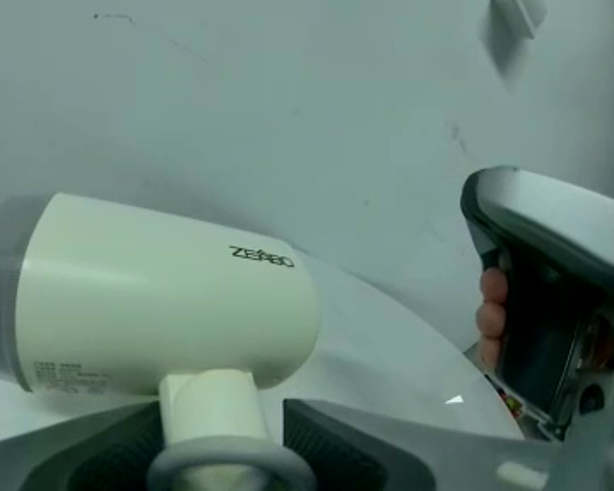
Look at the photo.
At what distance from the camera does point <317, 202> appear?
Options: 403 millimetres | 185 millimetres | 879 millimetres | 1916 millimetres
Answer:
403 millimetres
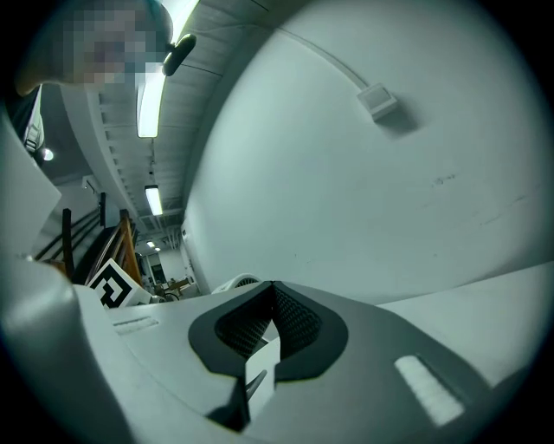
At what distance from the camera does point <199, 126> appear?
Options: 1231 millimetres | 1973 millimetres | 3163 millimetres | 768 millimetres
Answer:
1231 millimetres
